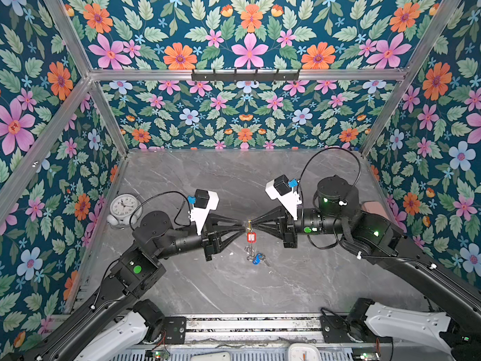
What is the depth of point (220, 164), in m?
1.18
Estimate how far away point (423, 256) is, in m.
0.44
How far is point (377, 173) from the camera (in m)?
1.18
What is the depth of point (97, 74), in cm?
94.9
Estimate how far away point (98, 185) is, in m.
1.07
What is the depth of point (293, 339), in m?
0.74
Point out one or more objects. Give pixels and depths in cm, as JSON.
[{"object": "black hook rail", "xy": [234, 77], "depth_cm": 93.3}, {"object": "white square clock", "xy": [300, 355], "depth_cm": 69.2}]
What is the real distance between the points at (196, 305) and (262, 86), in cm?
83.3
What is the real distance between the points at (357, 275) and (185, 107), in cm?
92.2
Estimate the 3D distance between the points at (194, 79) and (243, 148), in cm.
44.3
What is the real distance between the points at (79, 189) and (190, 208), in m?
0.64
